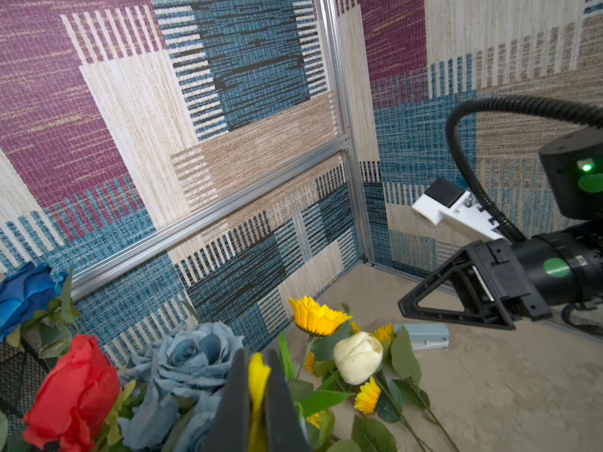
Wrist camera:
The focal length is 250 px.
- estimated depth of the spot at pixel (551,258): 24.8 cm
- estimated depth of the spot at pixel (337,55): 65.6 cm
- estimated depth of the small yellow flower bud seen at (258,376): 7.8 cm
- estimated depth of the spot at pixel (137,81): 38.1 cm
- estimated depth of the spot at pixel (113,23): 34.4 cm
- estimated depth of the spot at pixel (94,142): 35.7 cm
